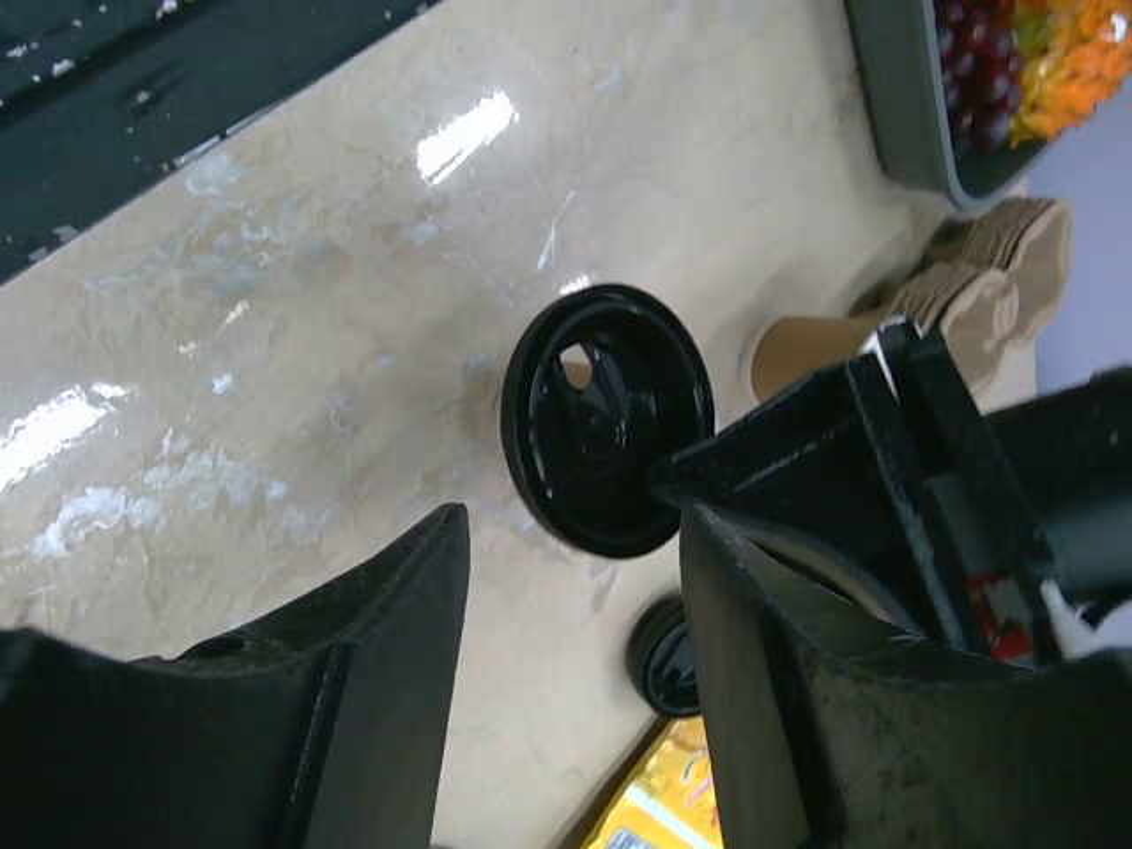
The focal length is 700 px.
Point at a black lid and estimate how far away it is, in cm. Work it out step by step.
Position in the image: (579, 446)
Edges: (560, 537), (647, 296)
Apparent size = √((647 - 560)² + (537 - 296)²) = 256 px
True size ≈ 8.6 cm
Distance from the camera = focal length · true size / apparent size = 700 · 8.6 / 256 = 23.5 cm
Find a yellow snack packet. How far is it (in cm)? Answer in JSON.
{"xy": [662, 809], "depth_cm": 52.8}
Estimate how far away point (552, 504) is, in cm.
21.4
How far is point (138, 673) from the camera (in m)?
0.041
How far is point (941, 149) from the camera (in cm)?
44.2
